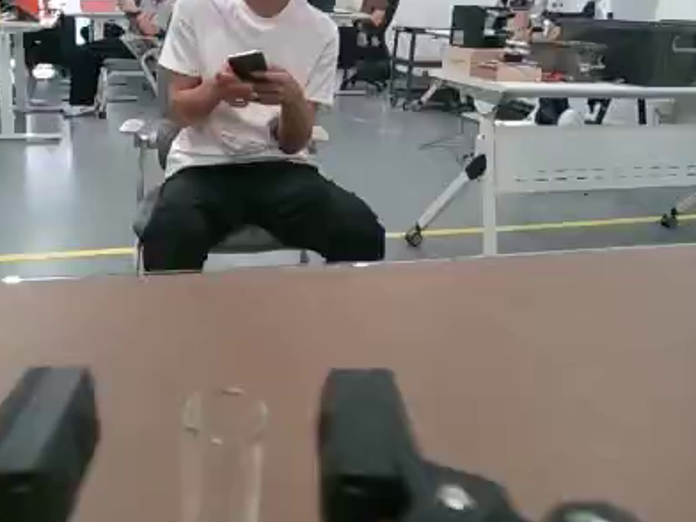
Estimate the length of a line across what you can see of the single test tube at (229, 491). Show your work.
Real size ~ 1.7 cm
Edges: (181, 490), (261, 492)
Apparent size = sqrt((261 - 181)**2 + (492 - 490)**2) = 80 px
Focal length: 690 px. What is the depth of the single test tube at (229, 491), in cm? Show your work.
Depth = focal length * real size / apparent size = 690 * 1.7 / 80 = 14.7 cm
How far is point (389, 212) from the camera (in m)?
3.291
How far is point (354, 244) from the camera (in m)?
1.539
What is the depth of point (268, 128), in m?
1.548
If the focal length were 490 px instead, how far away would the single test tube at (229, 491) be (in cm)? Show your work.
Depth = focal length * real size / apparent size = 490 * 1.7 / 80 = 10.4 cm
